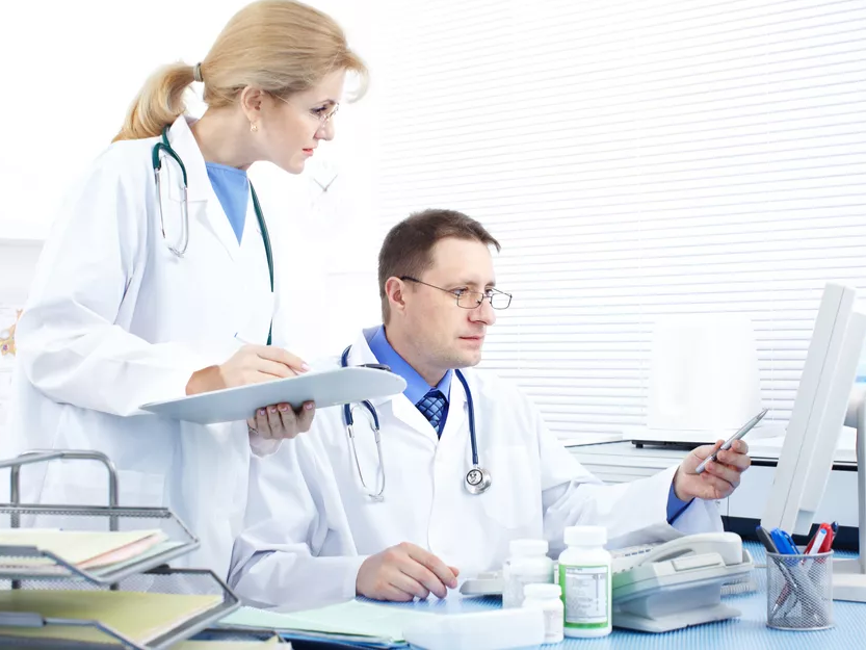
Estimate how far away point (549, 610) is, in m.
1.15
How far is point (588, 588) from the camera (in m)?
1.17
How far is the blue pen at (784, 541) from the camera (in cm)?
127.1
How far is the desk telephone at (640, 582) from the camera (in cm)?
123.7
